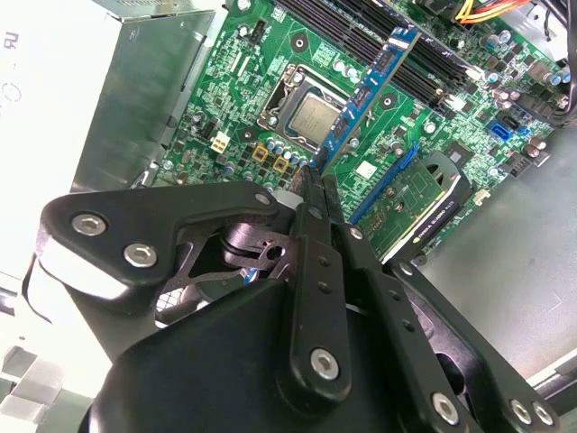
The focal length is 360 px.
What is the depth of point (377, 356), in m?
0.083
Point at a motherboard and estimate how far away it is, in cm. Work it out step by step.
Pixel: (449, 125)
Edge pixels: (207, 62), (528, 168)
Size in the image = sqrt((528 - 207)^2 + (168 - 62)^2) = 338 px
Real size ≈ 25.2 cm
Depth = focal length * real size / size in the image = 360 * 25.2 / 338 = 26.8 cm
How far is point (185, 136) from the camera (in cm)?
27.5
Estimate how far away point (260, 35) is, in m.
0.239
